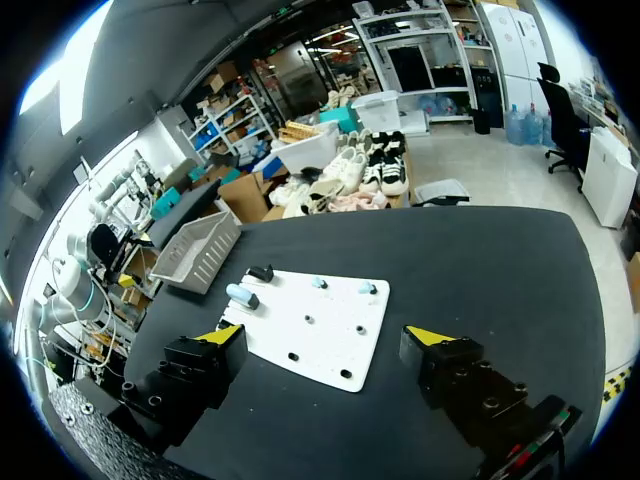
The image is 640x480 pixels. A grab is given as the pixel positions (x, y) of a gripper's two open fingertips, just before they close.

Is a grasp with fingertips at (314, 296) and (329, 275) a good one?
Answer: Yes

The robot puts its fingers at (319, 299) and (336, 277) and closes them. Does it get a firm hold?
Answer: No

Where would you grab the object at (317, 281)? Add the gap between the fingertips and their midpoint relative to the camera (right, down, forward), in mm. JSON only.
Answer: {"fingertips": [[315, 294], [327, 276]], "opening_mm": 36, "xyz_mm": [-5, 54, 327]}

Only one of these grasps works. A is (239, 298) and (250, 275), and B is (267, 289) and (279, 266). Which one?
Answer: B

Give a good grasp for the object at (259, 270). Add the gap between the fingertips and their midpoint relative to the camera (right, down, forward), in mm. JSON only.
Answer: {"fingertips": [[253, 289], [262, 264]], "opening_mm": 59, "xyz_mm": [-131, 51, 399]}

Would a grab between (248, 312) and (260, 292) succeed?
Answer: Yes

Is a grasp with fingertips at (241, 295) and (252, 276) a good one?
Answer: No

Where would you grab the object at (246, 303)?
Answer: [[240, 310], [251, 289]]

